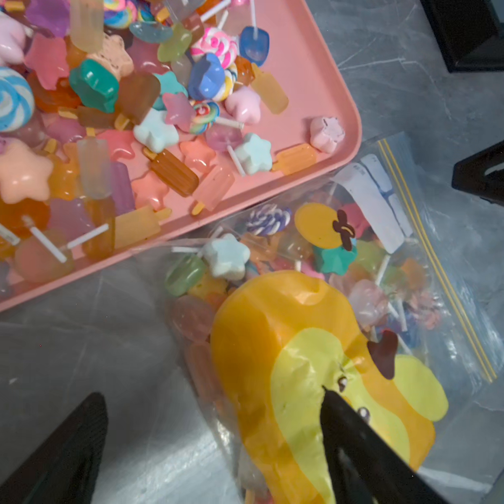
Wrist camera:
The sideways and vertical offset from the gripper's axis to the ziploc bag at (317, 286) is 0.05 m right and 0.01 m up.
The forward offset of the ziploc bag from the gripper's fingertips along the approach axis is 0.05 m.
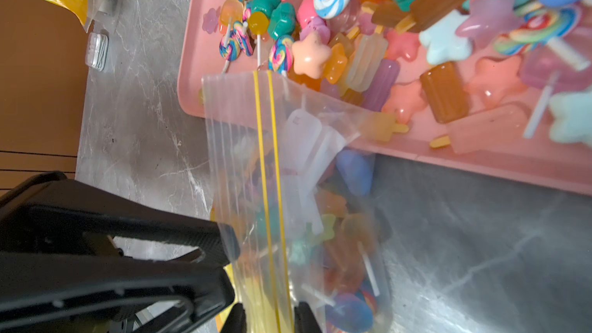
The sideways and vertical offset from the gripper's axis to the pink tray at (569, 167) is 0.12 m right and 0.04 m up.
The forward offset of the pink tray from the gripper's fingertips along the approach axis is 0.03 m.
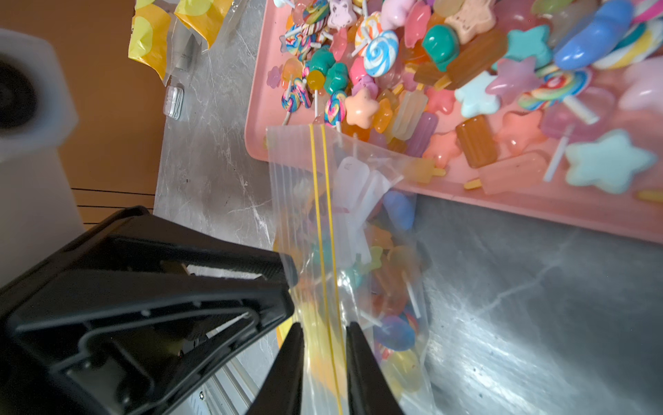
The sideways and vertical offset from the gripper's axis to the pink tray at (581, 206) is 0.12 m right and 0.04 m up.
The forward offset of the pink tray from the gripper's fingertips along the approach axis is 0.03 m.
